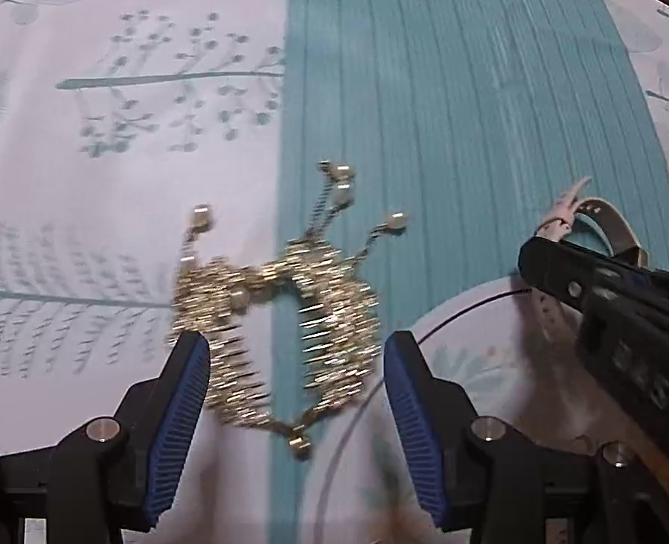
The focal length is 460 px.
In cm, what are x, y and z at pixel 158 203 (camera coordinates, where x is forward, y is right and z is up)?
(16.8, -6.9, 2.6)

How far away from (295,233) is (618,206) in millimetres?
169

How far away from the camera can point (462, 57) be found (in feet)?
0.69

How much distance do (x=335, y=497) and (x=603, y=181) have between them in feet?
0.65

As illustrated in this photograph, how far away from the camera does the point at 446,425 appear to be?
0.273 ft

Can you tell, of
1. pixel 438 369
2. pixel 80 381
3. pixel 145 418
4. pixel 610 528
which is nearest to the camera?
pixel 610 528

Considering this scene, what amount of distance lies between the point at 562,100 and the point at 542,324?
123 millimetres

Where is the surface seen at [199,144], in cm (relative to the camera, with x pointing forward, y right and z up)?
(17.6, -5.5, 5.2)

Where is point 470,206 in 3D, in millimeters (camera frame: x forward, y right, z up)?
(190, 59, 27)

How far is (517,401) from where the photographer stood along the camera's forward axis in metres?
0.17

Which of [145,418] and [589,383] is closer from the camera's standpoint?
[145,418]

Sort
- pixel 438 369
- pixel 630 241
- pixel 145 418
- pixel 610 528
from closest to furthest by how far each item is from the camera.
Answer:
pixel 610 528 < pixel 145 418 < pixel 438 369 < pixel 630 241

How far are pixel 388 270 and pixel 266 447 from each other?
81mm

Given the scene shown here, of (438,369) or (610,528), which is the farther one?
(438,369)

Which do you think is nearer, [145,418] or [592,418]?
[145,418]

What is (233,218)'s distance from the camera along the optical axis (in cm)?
17.1

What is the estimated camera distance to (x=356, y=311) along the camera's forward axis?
16.9 cm

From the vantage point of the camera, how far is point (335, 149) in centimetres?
18.5

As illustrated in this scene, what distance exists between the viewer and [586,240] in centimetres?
19.6

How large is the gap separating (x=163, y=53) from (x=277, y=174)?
3.27 inches

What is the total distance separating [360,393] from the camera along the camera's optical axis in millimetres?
165

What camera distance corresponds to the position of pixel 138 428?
0.08m

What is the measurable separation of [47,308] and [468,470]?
155mm
